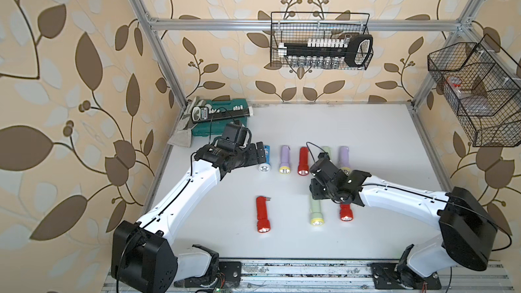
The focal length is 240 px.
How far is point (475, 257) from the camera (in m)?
0.428
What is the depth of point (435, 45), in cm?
100.9
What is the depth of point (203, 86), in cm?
119.1
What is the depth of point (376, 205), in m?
0.573
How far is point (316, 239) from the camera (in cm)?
85.1
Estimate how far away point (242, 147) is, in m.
0.747
